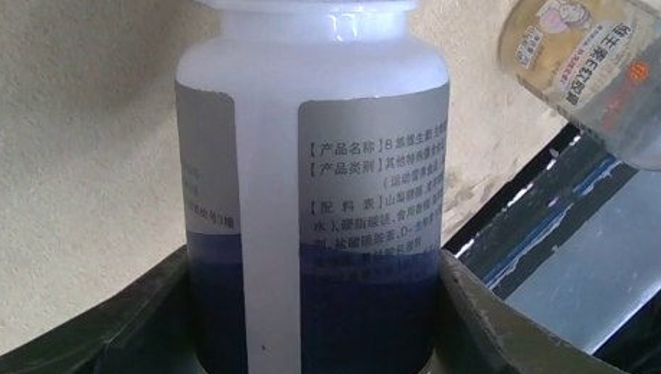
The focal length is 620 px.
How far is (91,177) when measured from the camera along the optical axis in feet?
0.56

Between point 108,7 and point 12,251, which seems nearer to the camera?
point 108,7

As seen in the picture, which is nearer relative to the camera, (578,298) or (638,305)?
(578,298)

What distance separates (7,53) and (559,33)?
176 millimetres

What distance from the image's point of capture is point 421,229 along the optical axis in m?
0.11

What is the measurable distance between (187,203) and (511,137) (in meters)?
0.22

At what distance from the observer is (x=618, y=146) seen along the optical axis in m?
0.21

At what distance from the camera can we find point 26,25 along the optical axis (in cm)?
13.4

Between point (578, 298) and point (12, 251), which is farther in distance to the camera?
point (578, 298)

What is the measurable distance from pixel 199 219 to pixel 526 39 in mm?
165

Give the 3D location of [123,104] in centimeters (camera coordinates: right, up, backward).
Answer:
(-5.4, 2.2, -16.2)

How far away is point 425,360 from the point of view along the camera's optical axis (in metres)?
0.12

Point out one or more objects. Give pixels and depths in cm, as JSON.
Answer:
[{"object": "white labelled bottle", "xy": [313, 164], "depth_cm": 9.7}]

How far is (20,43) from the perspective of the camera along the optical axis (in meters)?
0.14

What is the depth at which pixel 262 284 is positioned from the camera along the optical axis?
0.11 metres

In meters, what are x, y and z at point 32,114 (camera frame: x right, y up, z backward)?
(-0.071, 0.017, -0.149)

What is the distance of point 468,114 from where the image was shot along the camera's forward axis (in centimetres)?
26.4

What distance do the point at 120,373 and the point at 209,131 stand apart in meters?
0.04
